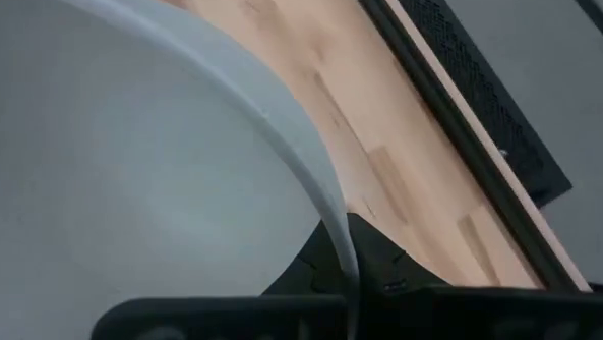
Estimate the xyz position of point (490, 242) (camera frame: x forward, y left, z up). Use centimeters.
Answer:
(36.8, -21.3, -8.2)

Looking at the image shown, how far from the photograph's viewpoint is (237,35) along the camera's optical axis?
0.401 m

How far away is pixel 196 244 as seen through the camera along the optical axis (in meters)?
0.164

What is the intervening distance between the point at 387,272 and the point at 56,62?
0.461 feet

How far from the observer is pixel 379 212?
368 mm

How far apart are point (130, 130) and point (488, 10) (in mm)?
1713

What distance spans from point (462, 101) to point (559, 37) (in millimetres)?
1484

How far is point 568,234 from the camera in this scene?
1242 mm

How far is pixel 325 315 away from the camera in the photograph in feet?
0.114

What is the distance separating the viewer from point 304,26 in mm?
408

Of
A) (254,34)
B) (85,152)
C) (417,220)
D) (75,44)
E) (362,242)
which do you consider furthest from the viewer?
(254,34)

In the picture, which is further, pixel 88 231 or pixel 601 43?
pixel 601 43

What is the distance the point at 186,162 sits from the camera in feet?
0.494

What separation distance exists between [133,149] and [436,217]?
1.065ft

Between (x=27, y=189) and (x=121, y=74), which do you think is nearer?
(x=121, y=74)

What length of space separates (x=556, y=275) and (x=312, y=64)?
0.360 m

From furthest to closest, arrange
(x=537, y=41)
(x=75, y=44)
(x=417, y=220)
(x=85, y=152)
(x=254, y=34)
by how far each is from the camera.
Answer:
(x=537, y=41) → (x=254, y=34) → (x=417, y=220) → (x=85, y=152) → (x=75, y=44)

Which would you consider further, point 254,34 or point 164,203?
point 254,34

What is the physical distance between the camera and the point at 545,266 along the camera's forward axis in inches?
14.04

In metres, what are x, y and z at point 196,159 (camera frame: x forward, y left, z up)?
(0.149, 0.047, 0.005)

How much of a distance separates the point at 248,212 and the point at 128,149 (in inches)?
2.40

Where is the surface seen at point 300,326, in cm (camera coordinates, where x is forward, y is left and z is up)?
(3.5, 0.0, -1.7)

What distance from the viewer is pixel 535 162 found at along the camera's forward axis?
67.5 cm
